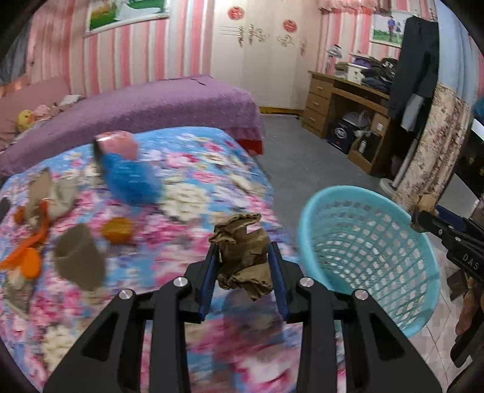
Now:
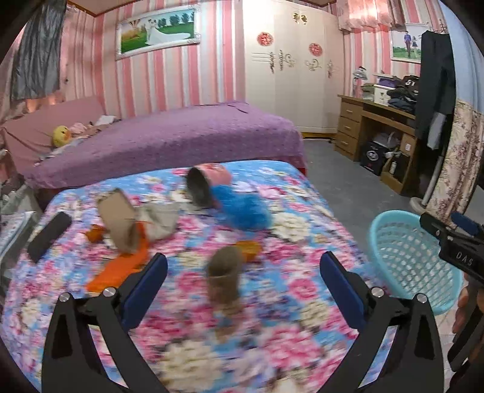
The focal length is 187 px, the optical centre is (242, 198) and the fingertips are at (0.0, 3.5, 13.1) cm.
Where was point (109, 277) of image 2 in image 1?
[12, 256]
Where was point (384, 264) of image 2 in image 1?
[313, 255]
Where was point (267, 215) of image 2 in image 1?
[157, 185]
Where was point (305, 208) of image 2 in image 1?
[213, 178]
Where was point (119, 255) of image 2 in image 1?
[31, 235]
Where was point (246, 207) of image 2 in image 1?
[125, 176]
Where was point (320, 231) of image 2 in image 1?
[222, 208]
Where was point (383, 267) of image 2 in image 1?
[310, 257]
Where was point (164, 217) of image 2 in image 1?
[65, 193]
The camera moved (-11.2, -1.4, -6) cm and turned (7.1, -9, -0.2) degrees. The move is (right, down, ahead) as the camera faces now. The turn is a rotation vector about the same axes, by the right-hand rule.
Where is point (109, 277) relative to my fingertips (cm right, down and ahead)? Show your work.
Match in image 1: (12, 256)
Lens distortion: too large to triangulate
Depth by eye ≈ 17.8 cm
Right of the camera ≈ -17.1 cm
Down from the camera ≈ 10.1 cm
Offset = (right, down, depth) - fingertips = (-17.1, 10.1, 17.8) - (0.0, 3.5, 13.1) = (-17.1, 6.6, 4.7) cm
Between the fingers? no
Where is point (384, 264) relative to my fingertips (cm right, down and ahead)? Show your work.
Match in image 1: (313, 255)
Lens distortion: too large to triangulate
Depth by eye ≈ 20.2 cm
Right of the camera ≈ 20.7 cm
Down from the camera ≈ 9.7 cm
Offset = (right, down, depth) - fingertips = (20.7, 9.7, 20.2) - (0.0, 3.5, 13.1) = (20.7, 6.2, 7.1) cm
Between the fingers? no
